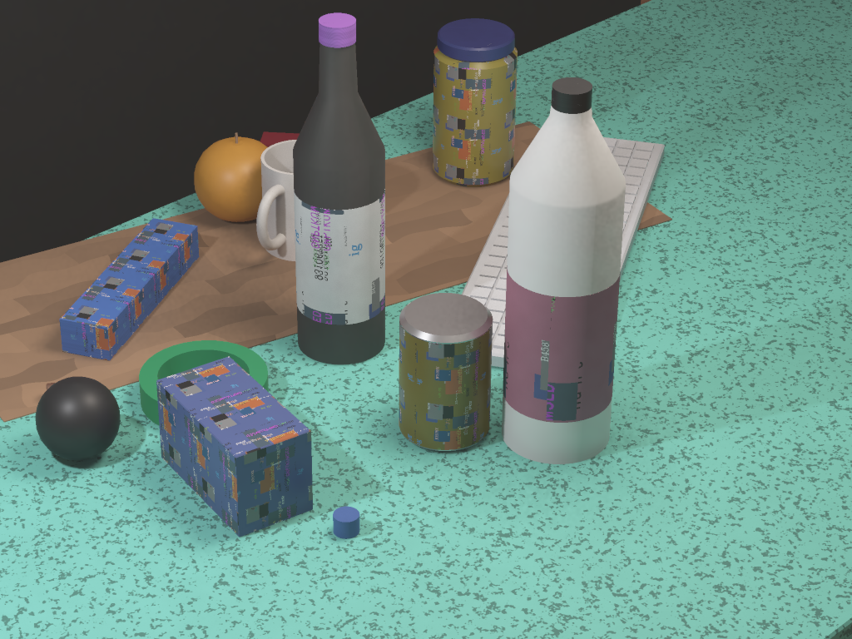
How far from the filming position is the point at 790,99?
90.99 inches

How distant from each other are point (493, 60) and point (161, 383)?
1.797 ft

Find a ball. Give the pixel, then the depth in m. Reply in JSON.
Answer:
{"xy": [77, 418], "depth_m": 1.686}

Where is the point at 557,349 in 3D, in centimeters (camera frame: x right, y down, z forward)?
(10.2, 2.3, 167.3)

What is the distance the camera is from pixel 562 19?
295.2 cm

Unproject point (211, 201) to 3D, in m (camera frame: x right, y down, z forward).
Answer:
(-0.201, -0.110, 2.030)

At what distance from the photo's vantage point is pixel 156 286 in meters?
1.920

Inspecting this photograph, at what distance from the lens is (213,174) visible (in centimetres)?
202.1

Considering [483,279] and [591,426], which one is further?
[483,279]

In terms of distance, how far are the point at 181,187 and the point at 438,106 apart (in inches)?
21.46

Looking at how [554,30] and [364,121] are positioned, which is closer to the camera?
[364,121]

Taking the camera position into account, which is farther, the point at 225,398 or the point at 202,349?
the point at 202,349

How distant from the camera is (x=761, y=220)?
6.821 feet

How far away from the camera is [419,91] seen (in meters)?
2.795

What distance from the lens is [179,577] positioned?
1601 mm

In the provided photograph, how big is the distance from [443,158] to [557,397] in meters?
0.486

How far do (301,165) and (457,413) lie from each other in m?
0.242

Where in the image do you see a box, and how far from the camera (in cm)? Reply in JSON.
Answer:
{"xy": [129, 289], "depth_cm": 188.7}

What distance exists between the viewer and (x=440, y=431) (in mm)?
1727
